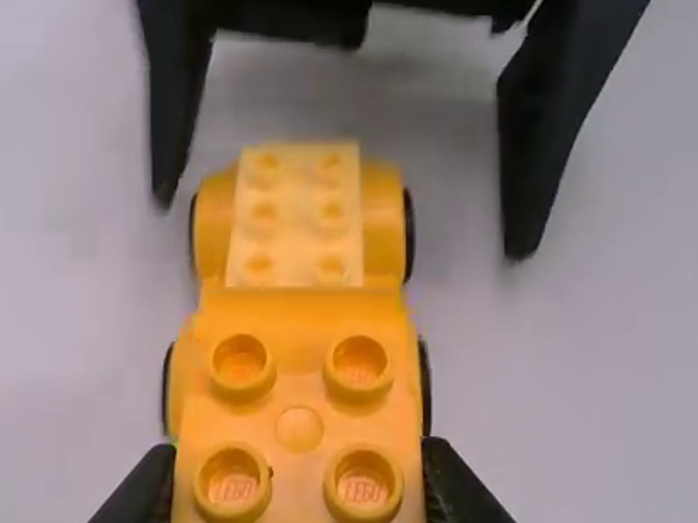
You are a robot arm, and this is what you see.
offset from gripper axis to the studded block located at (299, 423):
Left by 0.1 cm and up by 1.2 cm
